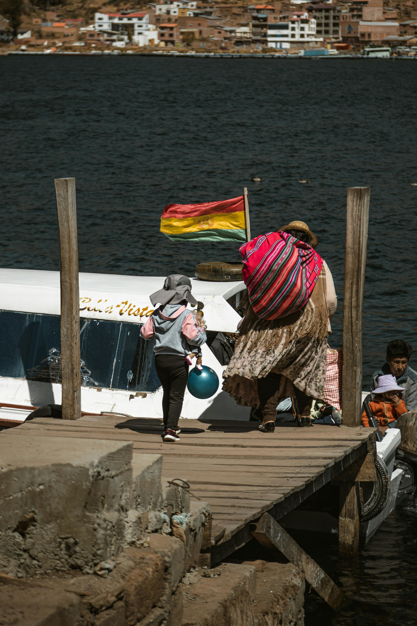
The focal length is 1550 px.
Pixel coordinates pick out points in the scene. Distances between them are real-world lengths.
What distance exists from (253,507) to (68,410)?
5453 mm

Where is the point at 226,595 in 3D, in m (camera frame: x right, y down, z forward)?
(0.10, 1.62, 8.90)

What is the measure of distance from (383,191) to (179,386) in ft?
165

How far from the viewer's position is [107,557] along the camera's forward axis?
23.8 ft

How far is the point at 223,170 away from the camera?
73.6 meters

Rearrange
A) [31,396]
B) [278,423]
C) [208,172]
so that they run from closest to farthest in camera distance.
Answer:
[278,423]
[31,396]
[208,172]

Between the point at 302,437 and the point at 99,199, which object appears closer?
the point at 302,437

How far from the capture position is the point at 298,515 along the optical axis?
16.5 m

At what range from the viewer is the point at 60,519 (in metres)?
7.04

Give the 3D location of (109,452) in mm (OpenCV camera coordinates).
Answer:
(-454, 645, 7141)

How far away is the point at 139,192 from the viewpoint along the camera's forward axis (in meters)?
65.1

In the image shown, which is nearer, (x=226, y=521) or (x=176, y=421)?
(x=226, y=521)

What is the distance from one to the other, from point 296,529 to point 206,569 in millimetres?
7182

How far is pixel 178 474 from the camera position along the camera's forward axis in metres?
12.2

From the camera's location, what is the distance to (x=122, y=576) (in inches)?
284

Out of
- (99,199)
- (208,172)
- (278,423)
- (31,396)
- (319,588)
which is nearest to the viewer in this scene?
(319,588)

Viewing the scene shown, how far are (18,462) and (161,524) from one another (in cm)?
166

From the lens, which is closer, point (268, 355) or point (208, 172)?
point (268, 355)

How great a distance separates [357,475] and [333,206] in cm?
4376

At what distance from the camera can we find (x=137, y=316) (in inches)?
711

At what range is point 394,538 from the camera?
1700 centimetres

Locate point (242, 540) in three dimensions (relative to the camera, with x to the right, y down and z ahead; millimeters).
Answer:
(233, 1577, 10750)

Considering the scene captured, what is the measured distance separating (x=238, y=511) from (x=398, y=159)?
69.1 metres
